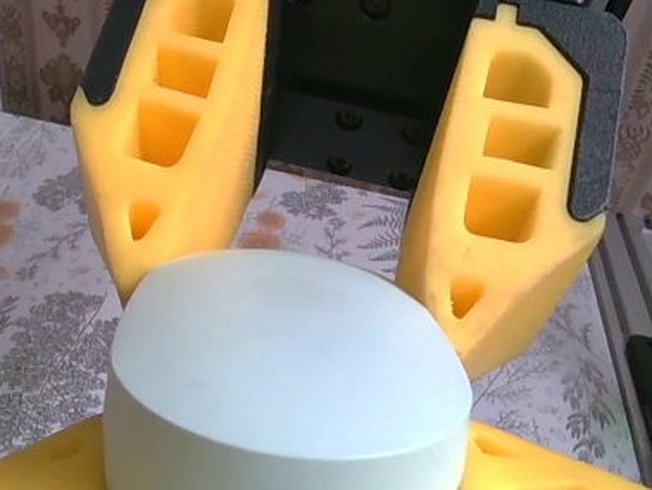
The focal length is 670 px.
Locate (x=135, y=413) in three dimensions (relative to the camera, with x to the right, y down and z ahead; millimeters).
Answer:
(-18, 16, 62)

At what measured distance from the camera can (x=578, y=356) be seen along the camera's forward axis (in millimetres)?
562

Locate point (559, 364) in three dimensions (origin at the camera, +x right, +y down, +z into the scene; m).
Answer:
(0.182, 0.093, 0.549)

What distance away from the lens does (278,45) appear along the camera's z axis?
0.148 meters

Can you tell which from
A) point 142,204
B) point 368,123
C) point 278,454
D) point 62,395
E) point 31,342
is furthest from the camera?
point 31,342

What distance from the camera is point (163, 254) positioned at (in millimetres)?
97

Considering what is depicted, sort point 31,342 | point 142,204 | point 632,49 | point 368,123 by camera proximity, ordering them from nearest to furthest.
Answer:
point 142,204
point 368,123
point 31,342
point 632,49

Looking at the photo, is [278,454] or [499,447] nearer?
[278,454]

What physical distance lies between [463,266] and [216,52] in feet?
0.171

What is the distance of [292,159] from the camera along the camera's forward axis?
171 millimetres

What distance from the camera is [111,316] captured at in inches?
20.18

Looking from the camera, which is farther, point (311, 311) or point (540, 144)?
point (540, 144)

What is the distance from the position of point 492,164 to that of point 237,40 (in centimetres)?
4.6

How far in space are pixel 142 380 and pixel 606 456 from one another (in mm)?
485

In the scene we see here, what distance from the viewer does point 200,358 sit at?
6.8 centimetres

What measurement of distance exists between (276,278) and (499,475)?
3.3 cm

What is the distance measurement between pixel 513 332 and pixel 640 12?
63.6 centimetres

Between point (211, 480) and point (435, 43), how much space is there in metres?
0.108

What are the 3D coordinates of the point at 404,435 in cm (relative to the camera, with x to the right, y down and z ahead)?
(0.7, 1.7, 6.3)

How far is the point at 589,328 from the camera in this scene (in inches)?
23.24

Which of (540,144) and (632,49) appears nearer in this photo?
(540,144)

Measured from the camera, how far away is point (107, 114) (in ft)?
0.339

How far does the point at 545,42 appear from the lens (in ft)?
0.368
